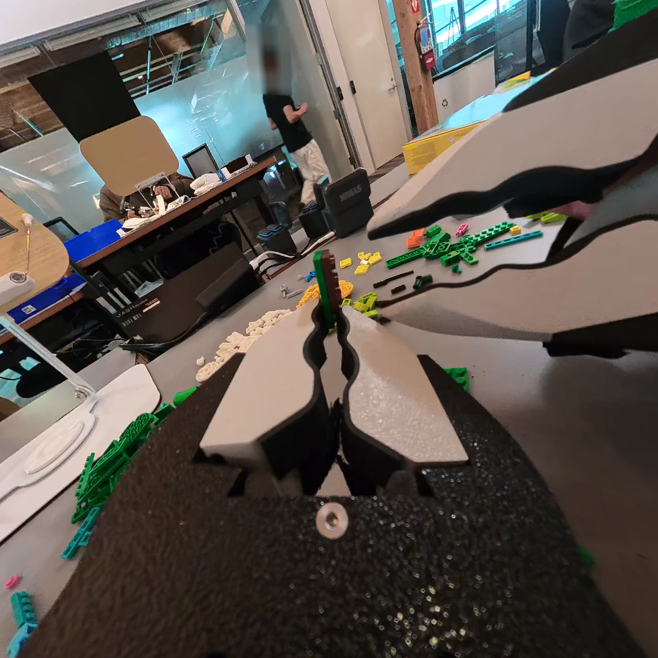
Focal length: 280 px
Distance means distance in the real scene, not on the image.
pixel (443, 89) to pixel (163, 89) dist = 3404mm
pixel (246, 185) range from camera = 1578mm
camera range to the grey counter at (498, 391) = 163mm
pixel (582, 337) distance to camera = 83mm
